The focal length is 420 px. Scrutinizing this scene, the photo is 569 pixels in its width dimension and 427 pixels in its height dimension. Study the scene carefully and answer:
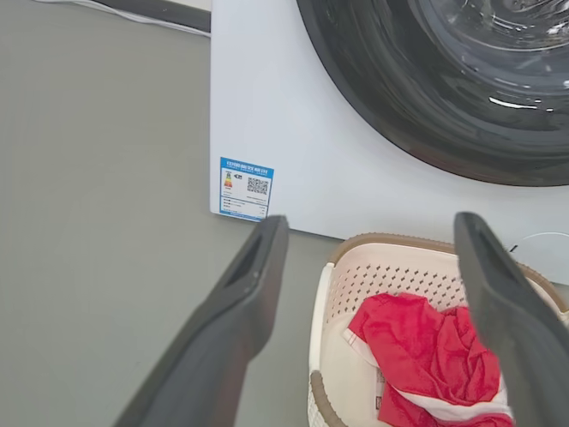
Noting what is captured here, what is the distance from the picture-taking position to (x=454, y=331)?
1.727 ft

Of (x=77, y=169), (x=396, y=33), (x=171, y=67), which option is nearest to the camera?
(x=396, y=33)

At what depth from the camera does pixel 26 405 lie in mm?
488

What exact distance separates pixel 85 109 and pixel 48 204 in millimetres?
224

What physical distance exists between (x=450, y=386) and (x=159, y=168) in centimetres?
55.0

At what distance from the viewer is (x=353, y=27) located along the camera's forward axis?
16.29 inches

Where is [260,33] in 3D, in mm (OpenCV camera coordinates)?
(-27, -200, 474)

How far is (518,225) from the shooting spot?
21.61 inches

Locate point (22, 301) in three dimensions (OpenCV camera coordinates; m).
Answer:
(-0.298, 0.101, 0.560)

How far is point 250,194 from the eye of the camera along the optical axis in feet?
2.122

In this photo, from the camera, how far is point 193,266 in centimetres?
62.9

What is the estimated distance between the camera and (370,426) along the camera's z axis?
49.0 centimetres

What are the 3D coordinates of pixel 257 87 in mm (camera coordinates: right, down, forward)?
(-31, -152, 524)

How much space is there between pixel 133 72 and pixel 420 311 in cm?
70.1

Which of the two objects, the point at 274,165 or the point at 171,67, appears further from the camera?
the point at 171,67

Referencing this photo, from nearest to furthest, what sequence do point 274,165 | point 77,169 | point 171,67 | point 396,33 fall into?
1. point 396,33
2. point 274,165
3. point 77,169
4. point 171,67

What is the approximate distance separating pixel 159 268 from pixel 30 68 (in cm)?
49.9

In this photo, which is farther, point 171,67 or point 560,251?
point 171,67

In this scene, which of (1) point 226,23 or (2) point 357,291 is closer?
(1) point 226,23

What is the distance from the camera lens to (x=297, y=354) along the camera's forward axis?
55.8cm

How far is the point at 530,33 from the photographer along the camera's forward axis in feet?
1.320

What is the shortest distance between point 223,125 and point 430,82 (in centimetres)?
27.6

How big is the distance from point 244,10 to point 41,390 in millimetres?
454
